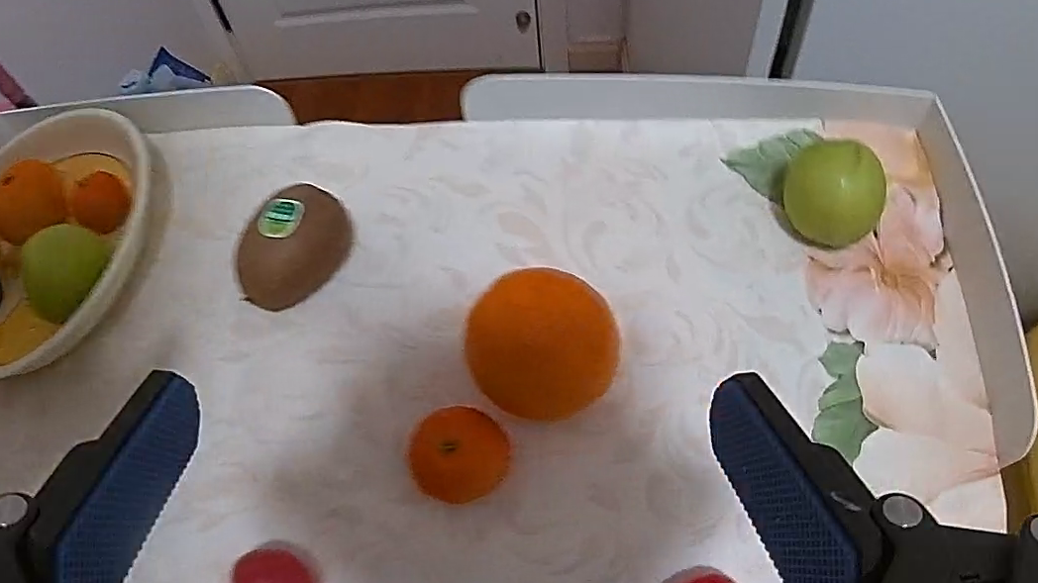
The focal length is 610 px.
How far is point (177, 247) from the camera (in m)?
0.315
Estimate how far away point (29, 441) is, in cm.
25.4
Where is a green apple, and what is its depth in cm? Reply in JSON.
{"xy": [836, 186], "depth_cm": 22.7}
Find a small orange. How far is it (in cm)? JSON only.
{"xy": [457, 454], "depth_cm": 20.5}
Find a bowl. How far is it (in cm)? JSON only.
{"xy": [60, 137], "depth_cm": 36.0}
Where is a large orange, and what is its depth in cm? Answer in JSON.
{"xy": [539, 334], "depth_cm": 20.9}
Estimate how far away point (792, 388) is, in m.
0.220
